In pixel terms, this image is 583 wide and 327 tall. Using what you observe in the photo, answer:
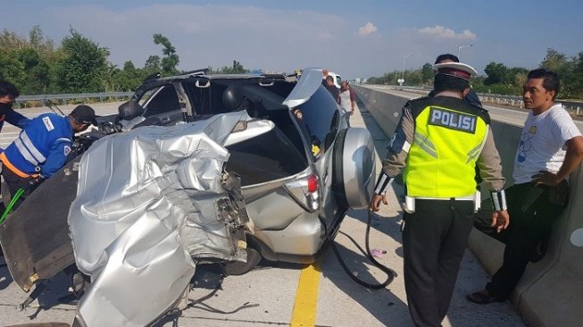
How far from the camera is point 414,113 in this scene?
9.18 feet

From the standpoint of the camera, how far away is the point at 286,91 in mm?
4820

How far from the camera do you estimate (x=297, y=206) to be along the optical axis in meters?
3.44

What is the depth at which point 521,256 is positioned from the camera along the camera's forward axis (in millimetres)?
3281

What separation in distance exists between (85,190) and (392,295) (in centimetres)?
258

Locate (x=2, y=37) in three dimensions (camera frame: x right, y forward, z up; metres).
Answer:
(-28.78, 42.56, 12.48)

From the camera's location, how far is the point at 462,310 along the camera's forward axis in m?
3.41

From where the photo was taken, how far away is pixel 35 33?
149 feet

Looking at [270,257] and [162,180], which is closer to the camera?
[162,180]

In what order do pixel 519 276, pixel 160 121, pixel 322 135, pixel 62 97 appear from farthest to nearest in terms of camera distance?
pixel 62 97 → pixel 160 121 → pixel 322 135 → pixel 519 276

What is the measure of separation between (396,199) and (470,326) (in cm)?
343

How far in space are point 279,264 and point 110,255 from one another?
2.06 m

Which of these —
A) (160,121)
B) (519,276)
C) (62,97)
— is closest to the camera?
(519,276)

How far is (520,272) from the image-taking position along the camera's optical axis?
3320 millimetres

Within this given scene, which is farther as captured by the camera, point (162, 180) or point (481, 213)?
point (481, 213)

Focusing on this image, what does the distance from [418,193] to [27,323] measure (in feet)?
9.91

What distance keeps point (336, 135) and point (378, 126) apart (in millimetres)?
12944

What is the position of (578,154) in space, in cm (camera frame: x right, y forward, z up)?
(190, 284, 6)

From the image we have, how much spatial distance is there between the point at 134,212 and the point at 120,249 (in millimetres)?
244

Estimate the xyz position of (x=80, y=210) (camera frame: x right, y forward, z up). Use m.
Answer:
(-1.31, 2.66, -0.29)

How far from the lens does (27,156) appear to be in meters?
3.87

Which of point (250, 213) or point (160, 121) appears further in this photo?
point (160, 121)

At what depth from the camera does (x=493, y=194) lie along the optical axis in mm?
3008
